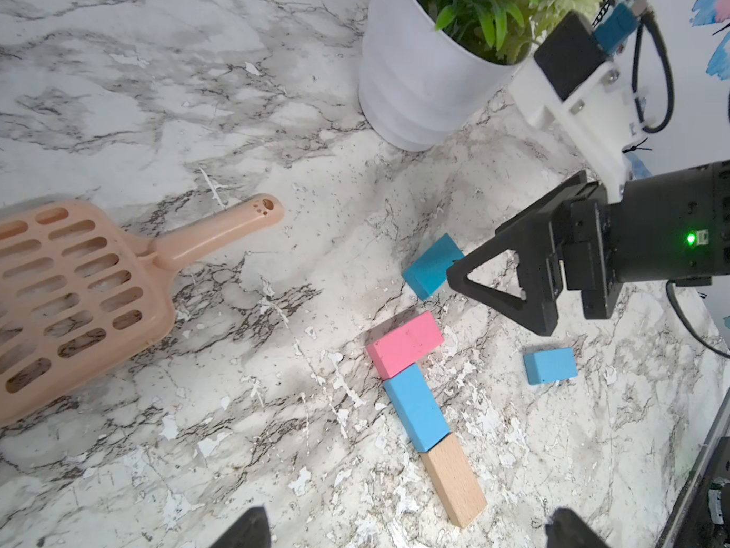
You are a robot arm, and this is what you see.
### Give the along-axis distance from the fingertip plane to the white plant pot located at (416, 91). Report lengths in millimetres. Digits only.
263

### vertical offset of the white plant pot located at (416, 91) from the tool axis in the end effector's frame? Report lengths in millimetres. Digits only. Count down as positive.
-113

